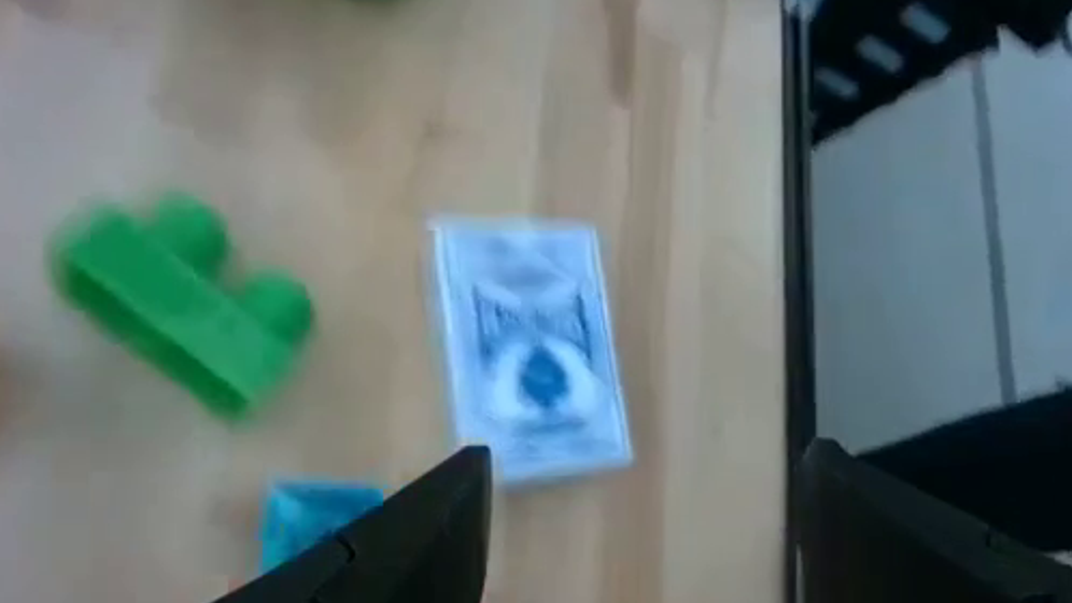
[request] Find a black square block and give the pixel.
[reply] I don't see a black square block.
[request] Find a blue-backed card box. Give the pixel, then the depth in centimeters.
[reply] (528, 352), 24.5 centimeters
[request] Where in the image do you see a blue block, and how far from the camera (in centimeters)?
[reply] (315, 520), 19.6 centimeters
